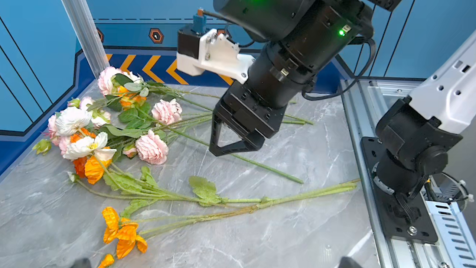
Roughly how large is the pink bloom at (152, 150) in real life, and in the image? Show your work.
Actual size: about 6.8 cm
Edge pixels: (140, 136), (163, 163)
Size in pixels = sqrt((163 - 140)^2 + (163 - 136)^2) = 35 px
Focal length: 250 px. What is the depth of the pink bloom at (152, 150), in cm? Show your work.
Depth = focal length * actual size / size in pixels = 250 * 6.8 / 35 = 48.6 cm
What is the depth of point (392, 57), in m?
0.615
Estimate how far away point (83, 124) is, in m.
0.509
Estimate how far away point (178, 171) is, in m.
0.502
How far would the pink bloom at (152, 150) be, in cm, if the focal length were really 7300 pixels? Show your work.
Depth = focal length * actual size / size in pixels = 7300 * 6.8 / 35 = 1418.3 cm
